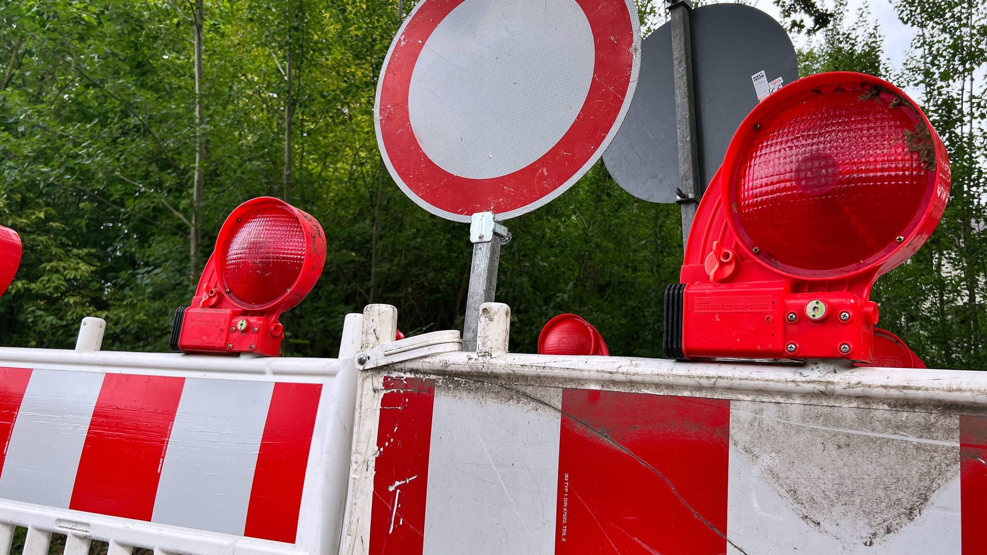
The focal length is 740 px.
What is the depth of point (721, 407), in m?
0.613
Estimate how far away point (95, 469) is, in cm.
87.7
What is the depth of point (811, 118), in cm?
63.5
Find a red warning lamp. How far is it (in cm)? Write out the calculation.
Location: (809, 224)
Edges: (702, 358), (903, 92)
Apparent size = √((903 − 702)² + (358 − 92)²) = 333 px
Physical size ≈ 28.0 cm
Distance = focal length × physical size / apparent size = 740 × 28.0 / 333 = 62.2 cm
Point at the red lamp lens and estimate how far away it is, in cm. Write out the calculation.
Location: (831, 176)
Edges: (730, 224), (932, 131)
Apparent size = √((932 − 730)² + (224 − 131)²) = 222 px
Physical size ≈ 18.6 cm
Distance = focal length × physical size / apparent size = 740 × 18.6 / 222 = 62.0 cm
